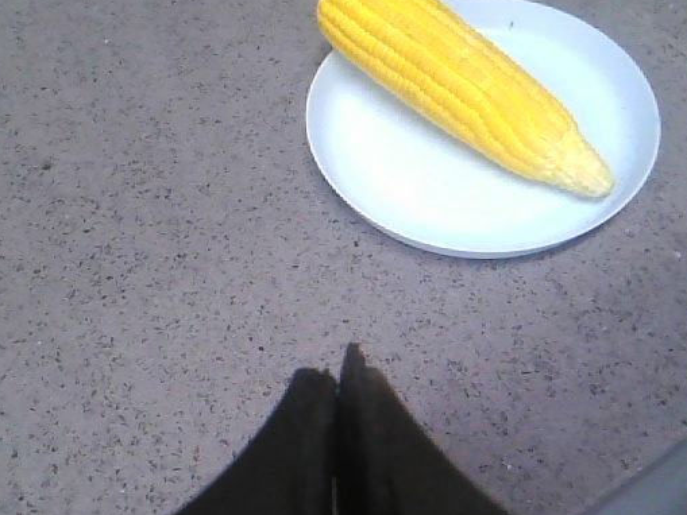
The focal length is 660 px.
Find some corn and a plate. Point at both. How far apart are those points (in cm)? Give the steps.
Corn: pixel (413, 45), depth ≈ 33.2 cm
Plate: pixel (419, 185), depth ≈ 34.7 cm
Difference across the image ≈ 6.8 cm
Depth difference = 34.7 - 33.2 = 1.5 cm
Straight-line distance = sqrt(difference across the image^2 + depth difference^2) = sqrt(6.8^2 + 1.5^2) = 7.0 cm
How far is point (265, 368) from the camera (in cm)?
30.1
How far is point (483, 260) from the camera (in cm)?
32.5
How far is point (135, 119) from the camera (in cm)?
39.0
